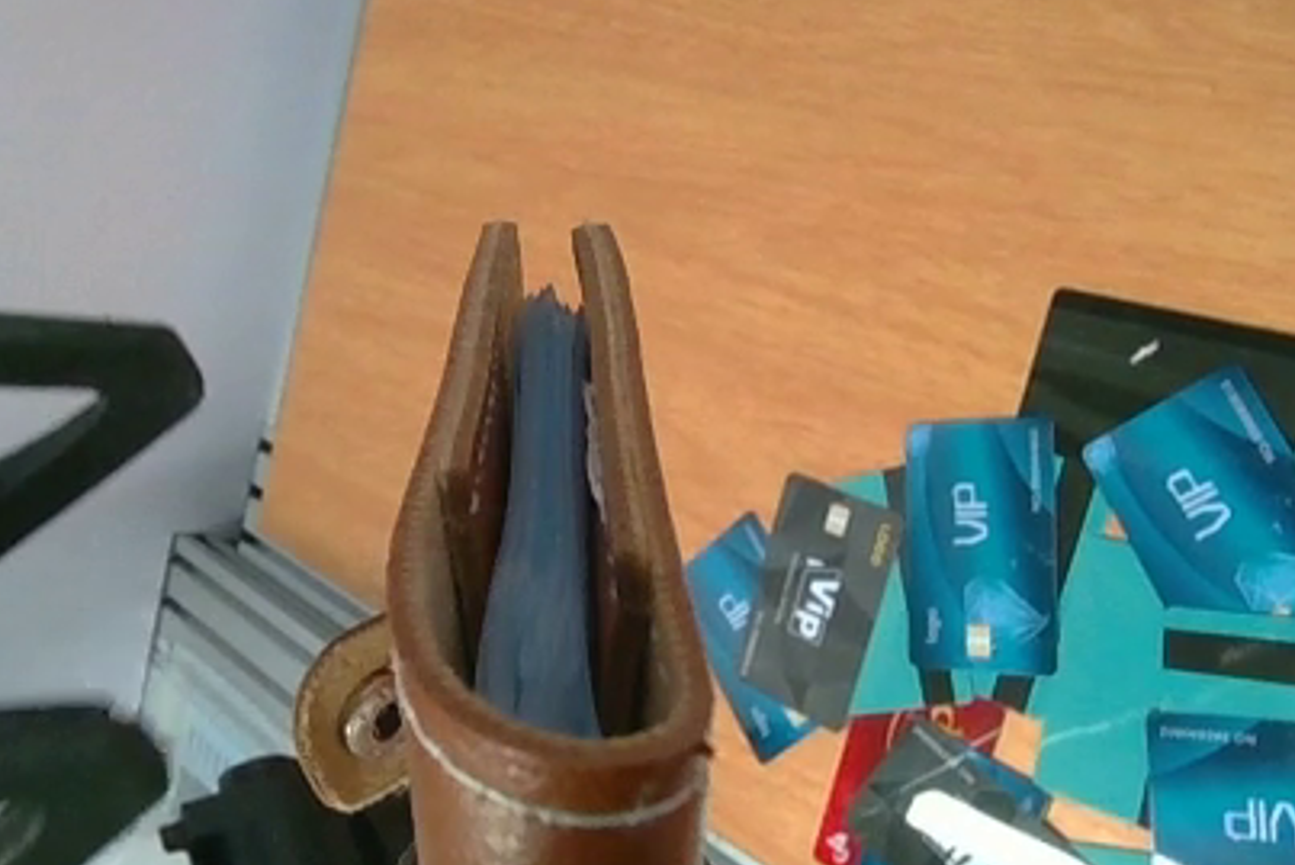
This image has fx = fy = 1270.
Q1. Is the x-value of the red VIP card at (978, 721) larger than that of the blue card at (1229, 519) in the image?
A1. no

Q2. If a cloth is pulled across the picture starting from the right edge, which gets covered first: the black card at (833, 545) or the blue card at (1229, 519)?
A2. the blue card

Q3. After rotating the image 180 degrees, would the red VIP card at (978, 721) be shown lower than the black card at (833, 545)?
A3. no

Q4. Where should a text box go to avoid covering the red VIP card at (978, 721), left or right?
A4. left

